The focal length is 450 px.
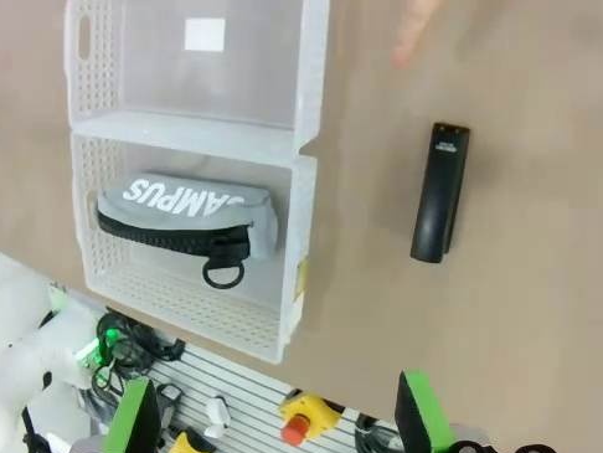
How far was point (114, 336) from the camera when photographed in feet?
2.805

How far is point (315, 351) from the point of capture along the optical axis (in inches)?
20.42

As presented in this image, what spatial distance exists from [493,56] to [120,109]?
0.417 metres

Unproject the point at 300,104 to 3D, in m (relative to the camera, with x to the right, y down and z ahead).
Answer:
(0.000, -0.097, 0.352)

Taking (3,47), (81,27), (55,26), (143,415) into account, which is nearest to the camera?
(143,415)

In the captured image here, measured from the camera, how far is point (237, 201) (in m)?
0.457

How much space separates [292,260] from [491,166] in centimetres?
19.8

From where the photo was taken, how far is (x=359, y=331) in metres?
0.485

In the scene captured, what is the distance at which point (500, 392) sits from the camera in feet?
1.424

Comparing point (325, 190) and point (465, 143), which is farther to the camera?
point (325, 190)

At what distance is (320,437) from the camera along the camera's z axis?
739 millimetres

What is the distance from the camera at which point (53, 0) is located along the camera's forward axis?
50.9 centimetres

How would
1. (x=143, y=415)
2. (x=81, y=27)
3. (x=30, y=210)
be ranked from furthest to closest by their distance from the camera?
(x=30, y=210)
(x=81, y=27)
(x=143, y=415)

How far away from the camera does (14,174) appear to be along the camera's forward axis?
0.664m

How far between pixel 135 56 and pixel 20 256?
19.23 inches

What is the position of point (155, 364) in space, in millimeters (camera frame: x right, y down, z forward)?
(-299, 282, 864)

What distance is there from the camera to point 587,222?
348 mm

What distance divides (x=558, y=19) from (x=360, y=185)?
0.800ft

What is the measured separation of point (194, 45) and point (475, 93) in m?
0.290

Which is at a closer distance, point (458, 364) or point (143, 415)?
point (143, 415)

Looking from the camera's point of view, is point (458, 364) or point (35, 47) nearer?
point (458, 364)

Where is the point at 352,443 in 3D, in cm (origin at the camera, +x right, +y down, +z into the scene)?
(9.3, 37.3, 71.3)

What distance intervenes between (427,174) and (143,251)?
0.394 meters
